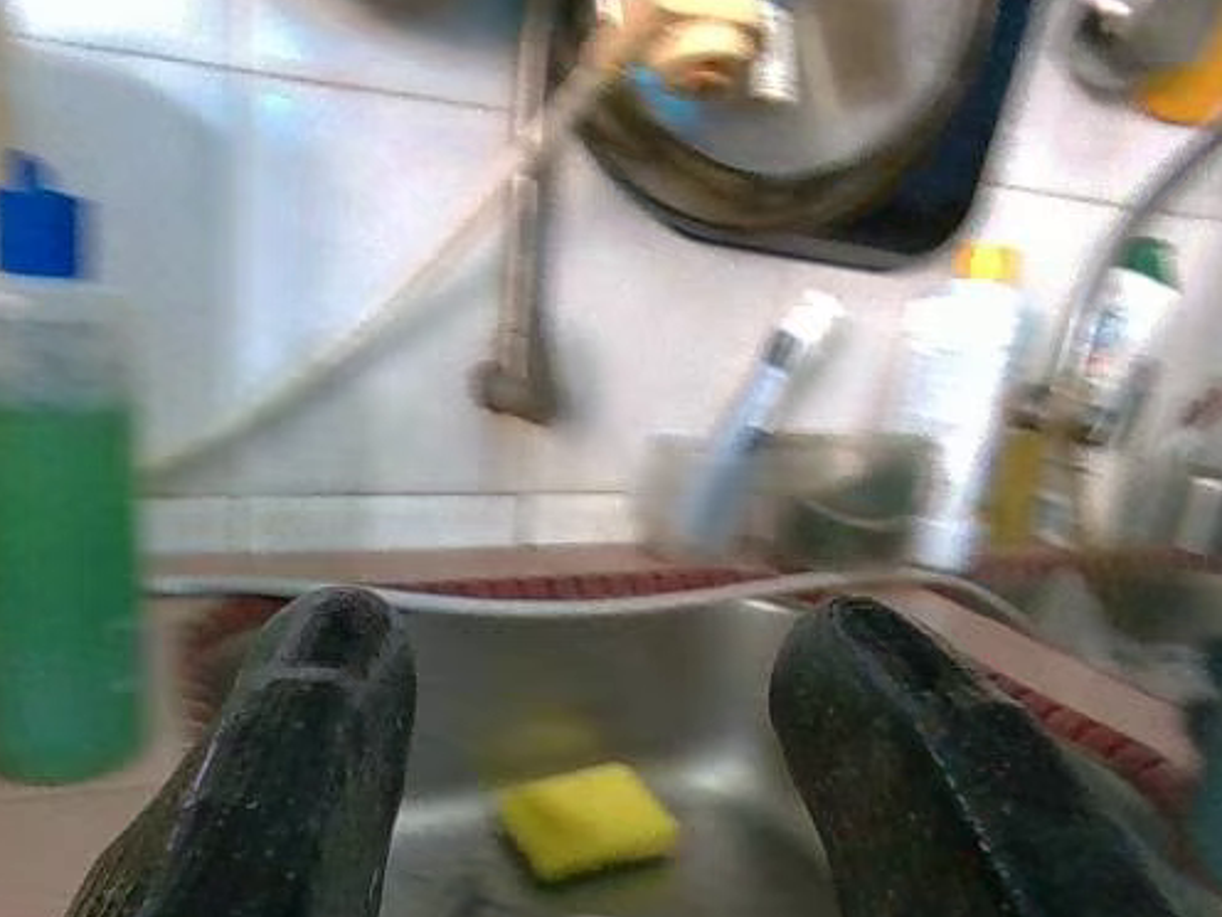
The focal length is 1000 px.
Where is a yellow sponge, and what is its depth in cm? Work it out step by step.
Position in the image: (592, 819)
Edges: (510, 840), (659, 803)
Span in pixels = sqrt((659 - 510)^2 + (840 - 803)^2) = 154 px
Real span: about 9.8 cm
Depth = focal length * real span / span in pixels = 1000 * 9.8 / 154 = 63.6 cm
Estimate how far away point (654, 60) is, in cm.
43.8
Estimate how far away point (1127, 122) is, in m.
0.777
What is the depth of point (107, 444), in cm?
32.9
